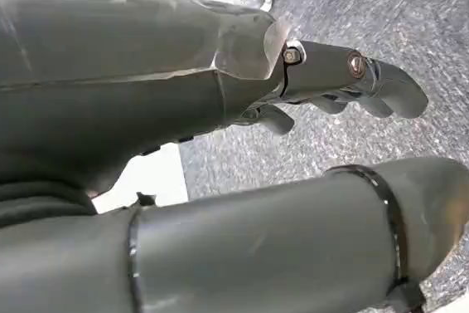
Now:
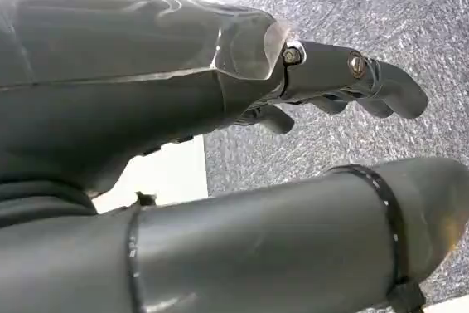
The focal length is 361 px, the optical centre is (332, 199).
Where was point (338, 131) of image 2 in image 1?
[312, 167]
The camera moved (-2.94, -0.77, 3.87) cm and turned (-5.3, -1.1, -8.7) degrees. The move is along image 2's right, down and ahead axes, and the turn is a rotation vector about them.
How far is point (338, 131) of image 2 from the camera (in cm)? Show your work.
Match in image 1: (312, 167)
Lens distortion: small
With the camera's turn undone = (312, 167) rotated by (5.3, 1.1, 8.7) degrees = (326, 131)
Disparity in x = 326 − 338 = -12 px
Pixels from centre = 326 − 332 = -6 px
Depth = (focal length × move right − pixels from centre × move ahead) ÷ disparity = (361 × (-2.94) − (-6) × 3.87) ÷ (-12) = (-1061.34 − (-23.22)) ÷ (-12) = -1038.12 ÷ (-12) = 86.5 cm
